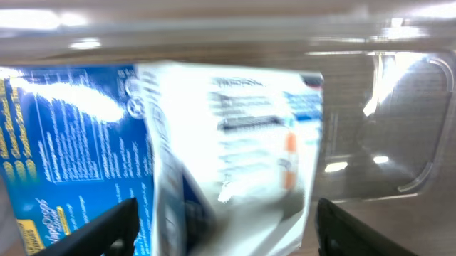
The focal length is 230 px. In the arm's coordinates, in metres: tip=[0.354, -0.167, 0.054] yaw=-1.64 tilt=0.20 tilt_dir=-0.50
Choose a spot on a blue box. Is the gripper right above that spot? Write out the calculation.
Blue box: pixel (71, 142)
Going straight down, the gripper lands at: (224, 187)
Error right in the picture ≈ -0.076 m
Error up in the picture ≈ 0.020 m
Picture right, in the arm's axes = (cos(yaw), sin(yaw)) = (cos(-1.64), sin(-1.64)) = (-0.069, -0.998)
Picture up, in the arm's axes = (-sin(yaw), cos(yaw)) = (0.998, -0.069)
Move = error right × picture right + error up × picture up = -0.076 × (-0.069, -0.998) + 0.020 × (0.998, -0.069) = (0.025, 0.074) m
New position = tip + move = (0.354, -0.167) + (0.025, 0.074) = (0.379, -0.093) m
Distance to move = √(0.025² + 0.074²) = 0.078 m
Lined up (within 0.02 m)? 0.078 ≥ 0.02, so no
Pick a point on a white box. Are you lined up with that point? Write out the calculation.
White box: pixel (235, 142)
Going straight down, the gripper lands at: (224, 187)
Error right in the picture ≈ 0.006 m
Error up in the picture ≈ 0.021 m
Picture right, in the arm's axes = (cos(yaw), sin(yaw)) = (cos(-1.64), sin(-1.64)) = (-0.069, -0.998)
Picture up, in the arm's axes = (-sin(yaw), cos(yaw)) = (0.998, -0.069)
Move = error right × picture right + error up × picture up = 0.006 × (-0.069, -0.998) + 0.021 × (0.998, -0.069) = (0.021, -0.007) m
New position = tip + move = (0.354, -0.167) + (0.021, -0.007) = (0.375, -0.174) m
Distance to move = √(0.021² + (-0.007)²) = 0.022 m
Lined up (within 0.02 m)? 0.022 ≥ 0.02, so no
